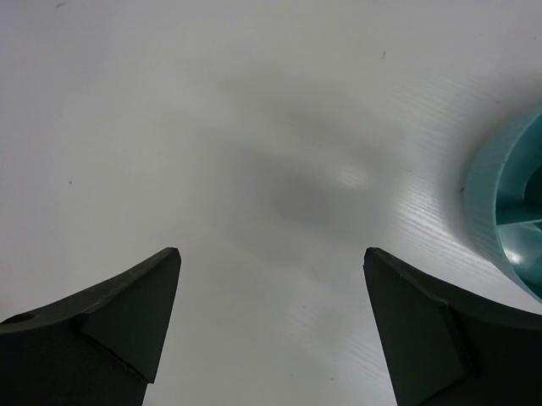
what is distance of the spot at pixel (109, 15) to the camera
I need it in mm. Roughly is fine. 357 millimetres
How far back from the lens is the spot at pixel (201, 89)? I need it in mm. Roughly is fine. 337 millimetres
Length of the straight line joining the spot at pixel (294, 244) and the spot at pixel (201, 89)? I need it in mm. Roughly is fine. 183 millimetres
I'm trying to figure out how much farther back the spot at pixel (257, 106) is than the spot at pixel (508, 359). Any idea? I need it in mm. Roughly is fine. 264 millimetres
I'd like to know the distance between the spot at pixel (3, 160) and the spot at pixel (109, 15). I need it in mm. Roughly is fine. 231 millimetres
